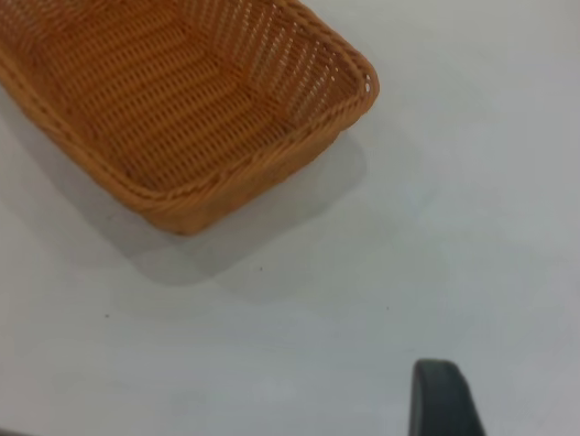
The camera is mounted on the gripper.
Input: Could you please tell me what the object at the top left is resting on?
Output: The woven basket is resting on a white surface.
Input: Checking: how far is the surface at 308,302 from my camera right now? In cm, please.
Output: 46.6 cm
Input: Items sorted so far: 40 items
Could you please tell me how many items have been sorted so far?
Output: So far, 40 items have been sorted.
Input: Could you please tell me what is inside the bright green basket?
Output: The basket is actually orange-brown rather than green, and the part of it in view looks empty.
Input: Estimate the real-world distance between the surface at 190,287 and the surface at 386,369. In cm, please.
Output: 14.5 cm
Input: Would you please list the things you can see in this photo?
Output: I can see a brown woven basket, a white surface, a dark gripper finger at the bottom right and a bit of a dark object at the bottom left corner.
